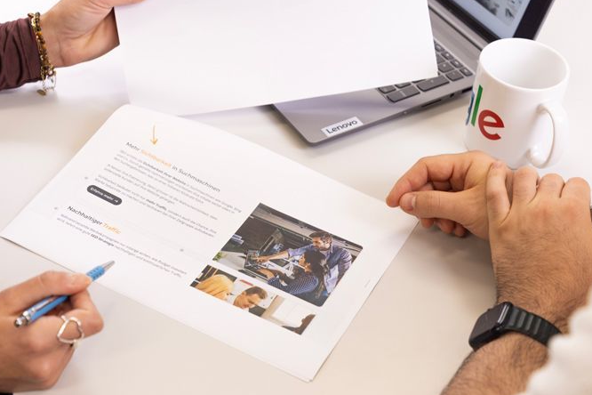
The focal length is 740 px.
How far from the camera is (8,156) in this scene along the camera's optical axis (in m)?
0.90

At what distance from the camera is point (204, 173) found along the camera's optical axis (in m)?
0.88

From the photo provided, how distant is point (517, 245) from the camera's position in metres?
0.77

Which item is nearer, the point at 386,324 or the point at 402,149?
the point at 386,324

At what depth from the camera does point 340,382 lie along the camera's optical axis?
707mm

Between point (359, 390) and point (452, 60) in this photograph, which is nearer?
point (359, 390)

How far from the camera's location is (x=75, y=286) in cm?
70

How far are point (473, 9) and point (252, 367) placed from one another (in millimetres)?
632

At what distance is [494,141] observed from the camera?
90 centimetres

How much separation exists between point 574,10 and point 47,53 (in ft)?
2.68

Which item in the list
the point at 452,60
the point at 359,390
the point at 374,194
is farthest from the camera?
the point at 452,60

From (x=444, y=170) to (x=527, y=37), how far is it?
26cm

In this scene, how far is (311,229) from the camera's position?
83 cm

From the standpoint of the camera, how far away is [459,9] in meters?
1.09

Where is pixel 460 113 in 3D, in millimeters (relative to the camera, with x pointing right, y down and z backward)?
(226, -116, -1018)

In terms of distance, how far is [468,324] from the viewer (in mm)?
770

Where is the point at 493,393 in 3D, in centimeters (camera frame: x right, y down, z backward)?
(18, 18, -67)

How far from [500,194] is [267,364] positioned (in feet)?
1.02

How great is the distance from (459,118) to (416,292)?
318 millimetres

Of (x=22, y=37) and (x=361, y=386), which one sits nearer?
(x=361, y=386)

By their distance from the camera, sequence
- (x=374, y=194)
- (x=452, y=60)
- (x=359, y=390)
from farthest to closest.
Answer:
(x=452, y=60) → (x=374, y=194) → (x=359, y=390)

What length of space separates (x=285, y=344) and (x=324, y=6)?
1.41 feet

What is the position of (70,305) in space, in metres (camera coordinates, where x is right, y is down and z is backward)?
(-0.22, 0.10, -0.72)
